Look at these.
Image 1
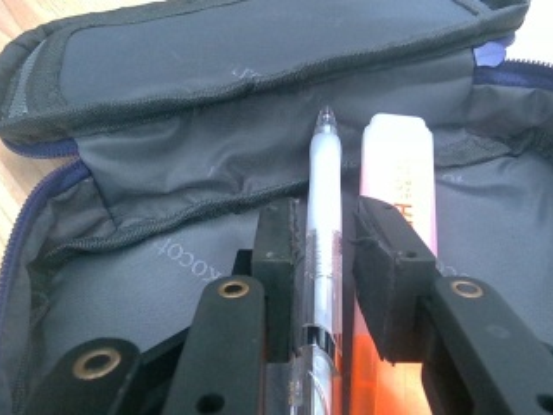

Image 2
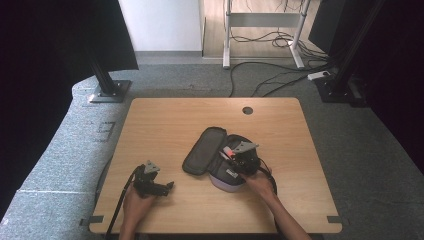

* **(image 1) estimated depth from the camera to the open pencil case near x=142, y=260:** 5.2 in
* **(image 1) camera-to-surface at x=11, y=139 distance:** 5.2 in
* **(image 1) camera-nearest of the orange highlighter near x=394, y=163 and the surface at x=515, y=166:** the orange highlighter near x=394, y=163
